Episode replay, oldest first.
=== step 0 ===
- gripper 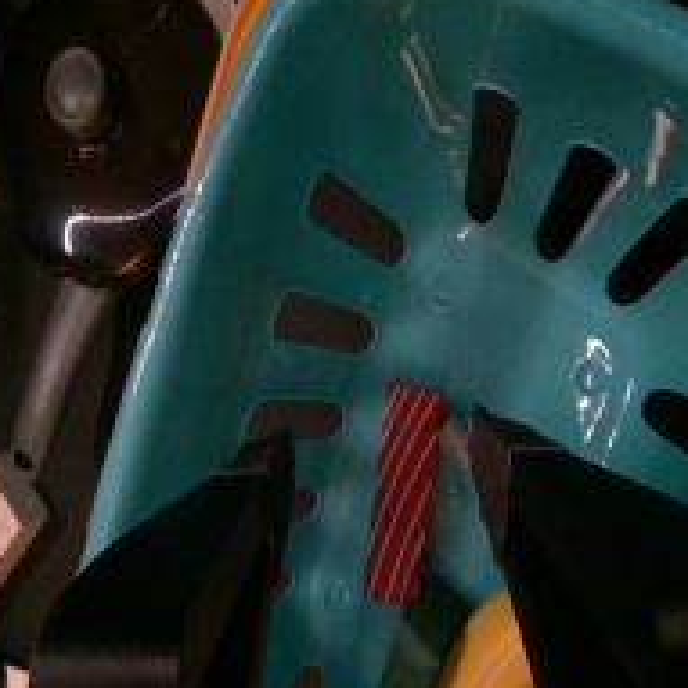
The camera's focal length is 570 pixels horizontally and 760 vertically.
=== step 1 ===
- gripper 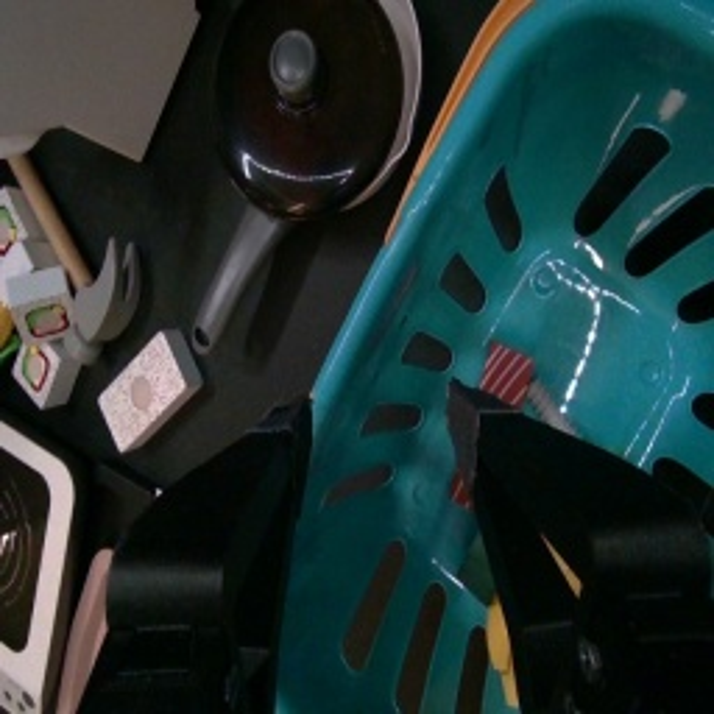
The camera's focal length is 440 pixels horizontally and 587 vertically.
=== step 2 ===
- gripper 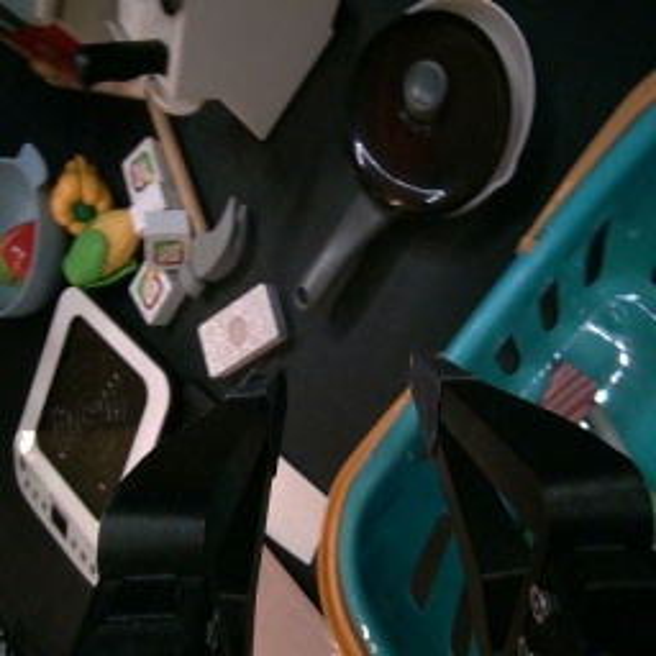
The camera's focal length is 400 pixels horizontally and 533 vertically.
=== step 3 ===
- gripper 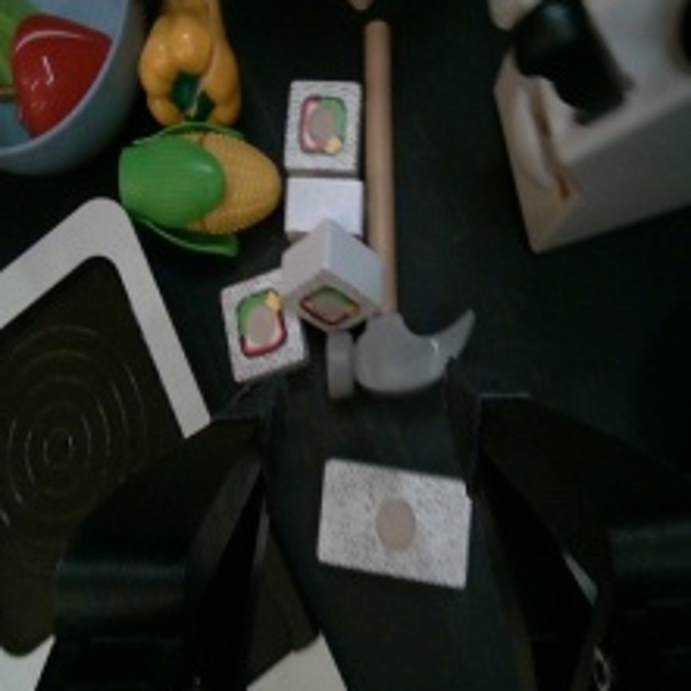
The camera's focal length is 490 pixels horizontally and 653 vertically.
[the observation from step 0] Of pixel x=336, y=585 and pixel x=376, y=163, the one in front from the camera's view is pixel x=376, y=163.
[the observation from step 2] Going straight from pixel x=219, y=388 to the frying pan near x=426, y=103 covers 9.6in.
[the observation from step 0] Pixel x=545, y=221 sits 8.4in from the camera.
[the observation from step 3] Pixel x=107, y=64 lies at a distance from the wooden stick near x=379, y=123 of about 5.4in.
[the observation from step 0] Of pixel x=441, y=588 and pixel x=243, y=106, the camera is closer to pixel x=243, y=106.
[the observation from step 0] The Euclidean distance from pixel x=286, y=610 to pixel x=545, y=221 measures 6.7in.
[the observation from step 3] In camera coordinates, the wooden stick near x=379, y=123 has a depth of 10.3in.
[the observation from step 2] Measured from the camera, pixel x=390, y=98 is 10.6in away.
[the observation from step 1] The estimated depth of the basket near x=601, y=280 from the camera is 9.3in.
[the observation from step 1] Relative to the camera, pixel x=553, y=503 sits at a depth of 3.2in.
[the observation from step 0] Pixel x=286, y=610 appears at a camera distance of 10.2in.
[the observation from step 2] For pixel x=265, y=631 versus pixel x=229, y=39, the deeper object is pixel x=265, y=631.
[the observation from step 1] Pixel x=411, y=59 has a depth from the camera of 9.4in.
